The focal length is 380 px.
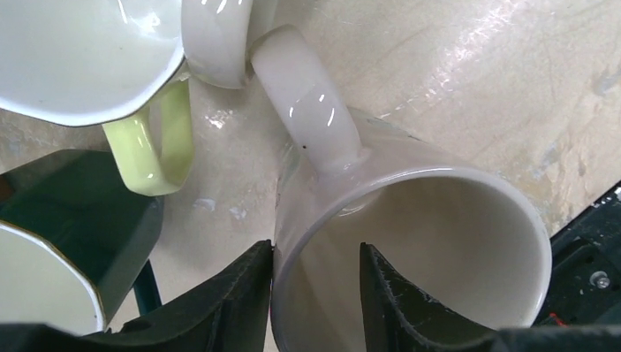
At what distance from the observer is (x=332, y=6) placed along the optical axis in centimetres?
21.5

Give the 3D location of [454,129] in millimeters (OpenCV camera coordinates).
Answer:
(94, -30, 242)

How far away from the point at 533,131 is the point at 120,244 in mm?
251

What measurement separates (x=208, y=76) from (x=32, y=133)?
18.1cm

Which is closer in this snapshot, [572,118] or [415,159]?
[415,159]

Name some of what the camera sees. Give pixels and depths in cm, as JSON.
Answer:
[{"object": "cream mug", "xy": [433, 240], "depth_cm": 18.1}]

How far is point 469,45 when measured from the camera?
22.3cm

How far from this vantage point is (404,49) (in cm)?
22.4

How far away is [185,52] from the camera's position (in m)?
0.114

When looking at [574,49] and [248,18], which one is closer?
[248,18]

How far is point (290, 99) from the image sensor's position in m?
0.106

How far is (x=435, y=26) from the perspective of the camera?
0.720 feet

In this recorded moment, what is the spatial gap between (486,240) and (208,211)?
0.179 metres

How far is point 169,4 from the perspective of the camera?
8.39 inches

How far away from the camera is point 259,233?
0.877 ft

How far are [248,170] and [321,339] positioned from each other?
131 mm

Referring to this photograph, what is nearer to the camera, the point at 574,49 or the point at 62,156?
the point at 62,156

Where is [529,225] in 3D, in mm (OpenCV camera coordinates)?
(71, 16, 118)
